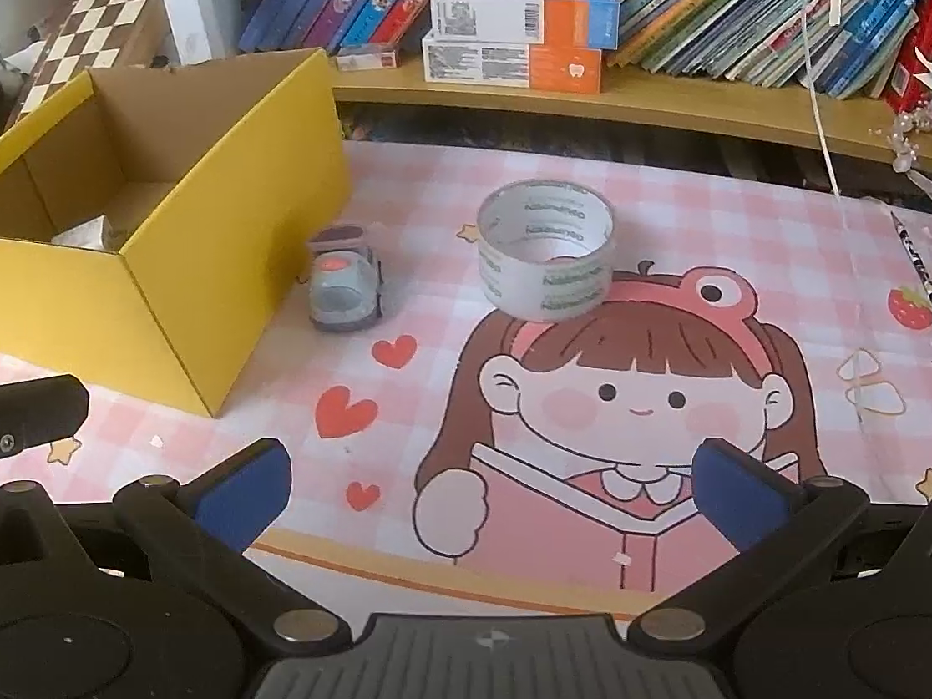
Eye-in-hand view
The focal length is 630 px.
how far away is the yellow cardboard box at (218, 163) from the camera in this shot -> roughly 29.2cm
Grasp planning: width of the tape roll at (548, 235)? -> roughly 7.4cm
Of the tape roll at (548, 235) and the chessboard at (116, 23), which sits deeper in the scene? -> the chessboard
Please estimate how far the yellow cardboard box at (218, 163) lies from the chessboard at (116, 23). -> roughly 34.8cm
